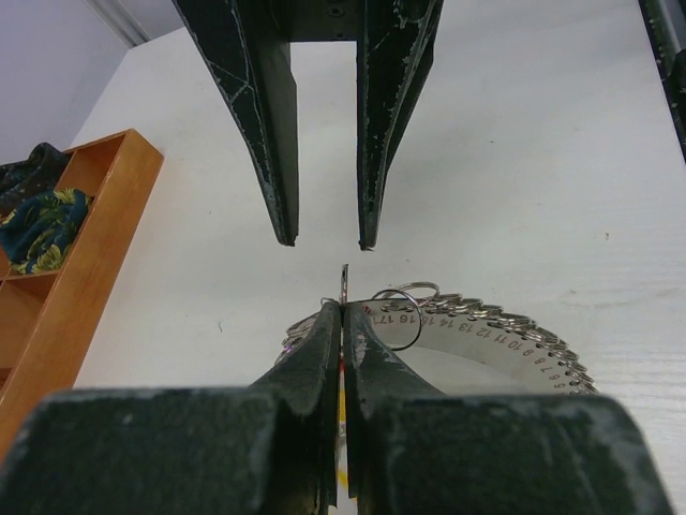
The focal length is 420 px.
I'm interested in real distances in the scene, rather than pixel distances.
Question: What's the straight distance from pixel x=453, y=238 over to pixel x=481, y=387? Round it.
Answer: 0.10 m

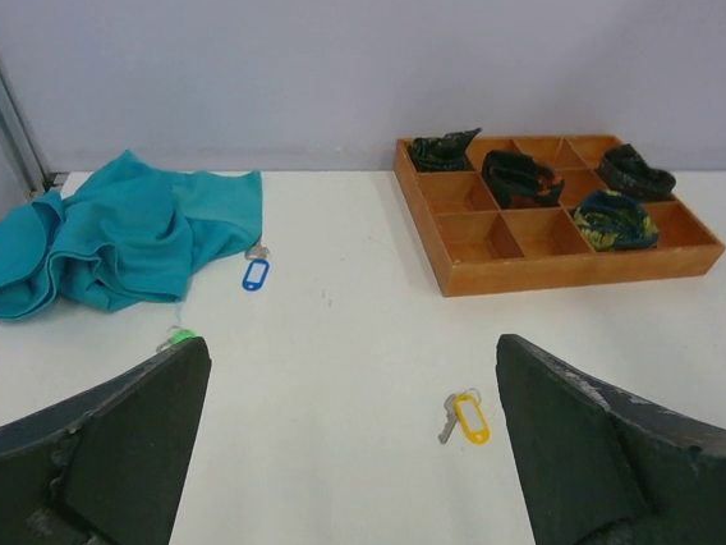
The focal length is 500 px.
Question: What's the straight distance from pixel x=53, y=178 over to pixel x=689, y=33? Round it.
Answer: 0.88 m

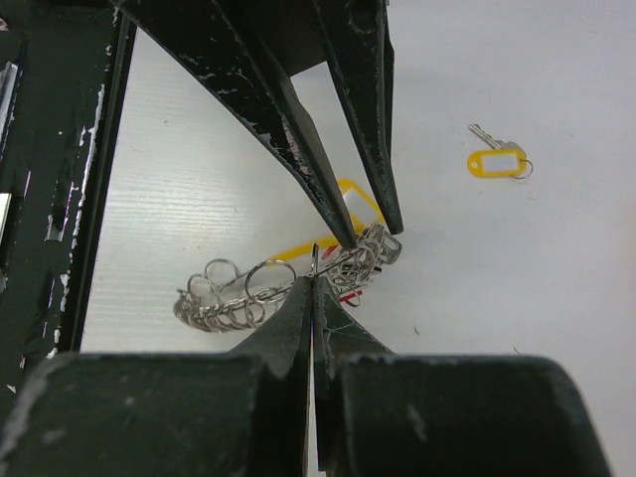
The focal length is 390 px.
Question: What's the straight distance from pixel x=463, y=43 over to pixel x=50, y=62? Round it.
Answer: 0.33 m

